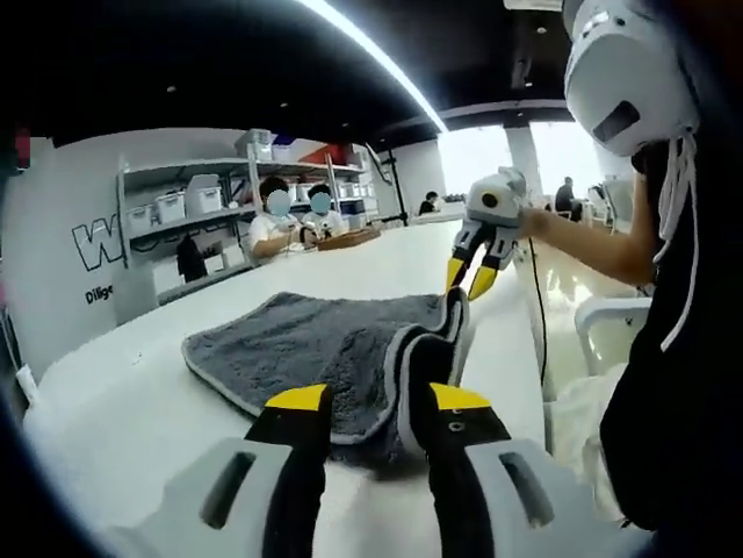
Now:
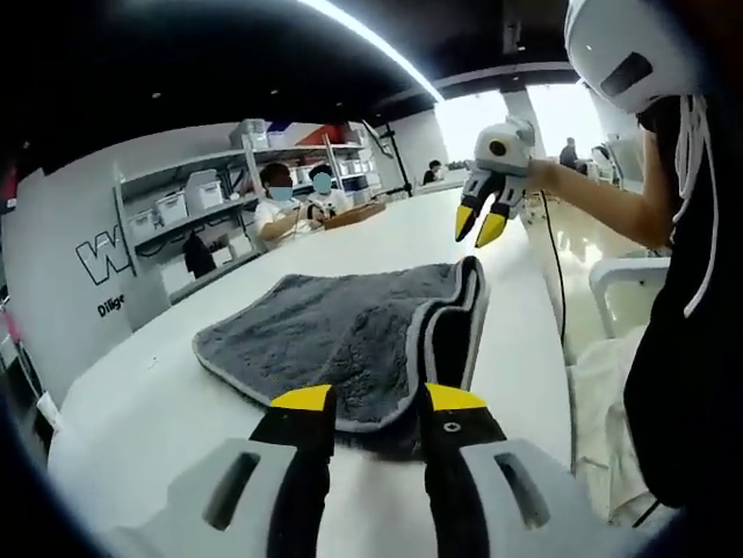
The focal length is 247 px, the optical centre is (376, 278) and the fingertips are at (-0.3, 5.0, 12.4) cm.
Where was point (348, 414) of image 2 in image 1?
[336, 428]
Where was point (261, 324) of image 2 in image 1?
[252, 338]
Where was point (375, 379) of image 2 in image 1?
[360, 395]
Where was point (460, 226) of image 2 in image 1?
[451, 277]
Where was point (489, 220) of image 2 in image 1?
[480, 273]
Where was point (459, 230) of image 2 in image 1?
[450, 281]
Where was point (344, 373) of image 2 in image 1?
[333, 392]
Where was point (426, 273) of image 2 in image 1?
[414, 303]
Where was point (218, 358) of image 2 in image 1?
[208, 365]
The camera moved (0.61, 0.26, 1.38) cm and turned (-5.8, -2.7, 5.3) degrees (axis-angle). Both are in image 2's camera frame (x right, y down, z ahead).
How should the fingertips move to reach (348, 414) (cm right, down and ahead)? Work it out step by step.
In image 1: (336, 428)
Lens distortion: too large to triangulate
Depth ≈ 14.0 cm
Right of the camera ≈ -1.8 cm
Down from the camera ≈ 8.6 cm
From the fingertips = (right, down, depth) - fingertips = (-1.8, 8.6, 14.0) - (-0.3, 5.0, 12.4) = (-1.5, 3.6, 1.6) cm
Between the fingers? no
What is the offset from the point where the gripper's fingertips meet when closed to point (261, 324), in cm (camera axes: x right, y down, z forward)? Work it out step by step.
In image 1: (252, 338)
Lens distortion: too large to triangulate
Depth ≈ 27.9 cm
Right of the camera ≈ -14.2 cm
Down from the camera ≈ 5.7 cm
From the fingertips = (right, down, depth) - fingertips = (-14.2, 5.7, 27.9) - (-0.3, 5.0, 12.4) = (-13.9, 0.7, 15.5) cm
Between the fingers? no
